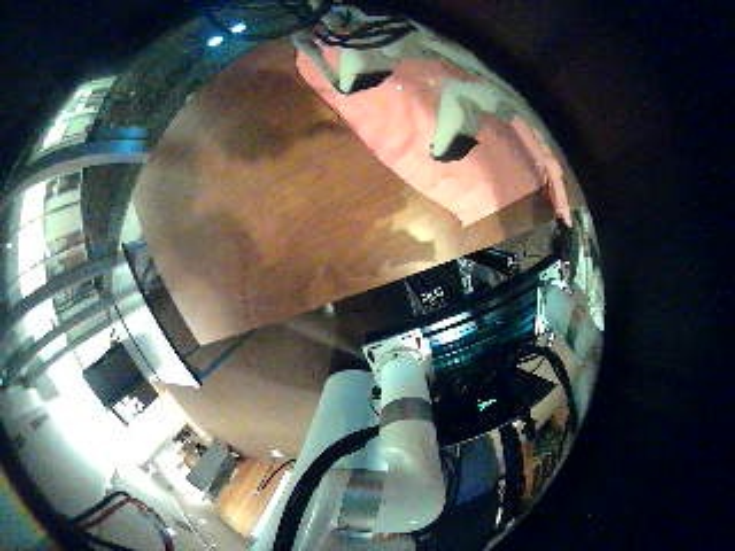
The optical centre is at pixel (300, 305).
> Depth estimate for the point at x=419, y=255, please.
about 21.4 cm
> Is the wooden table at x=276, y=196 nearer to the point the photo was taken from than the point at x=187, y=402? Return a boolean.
true
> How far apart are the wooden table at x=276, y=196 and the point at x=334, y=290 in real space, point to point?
about 18.4 cm
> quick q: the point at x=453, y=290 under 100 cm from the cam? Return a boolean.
true
